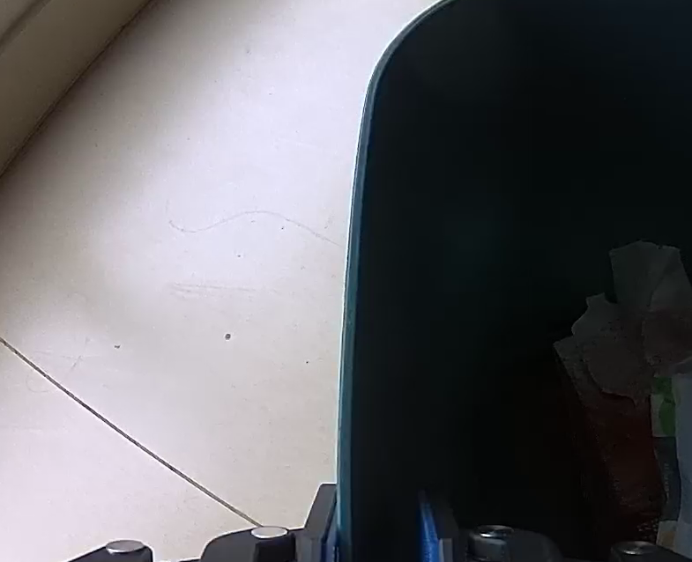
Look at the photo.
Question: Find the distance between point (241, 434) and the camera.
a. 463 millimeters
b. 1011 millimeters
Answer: a

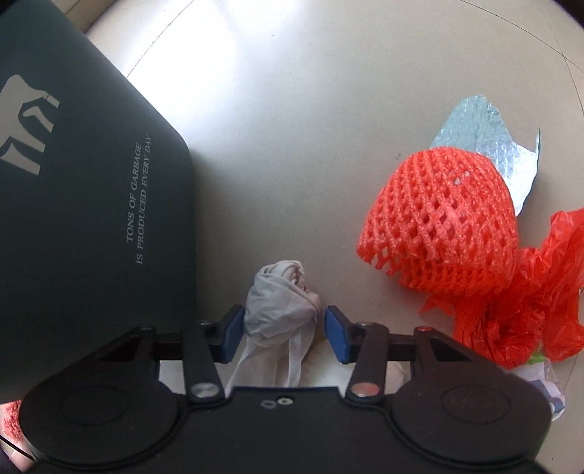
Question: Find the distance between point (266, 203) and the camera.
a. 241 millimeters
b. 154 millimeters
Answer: b

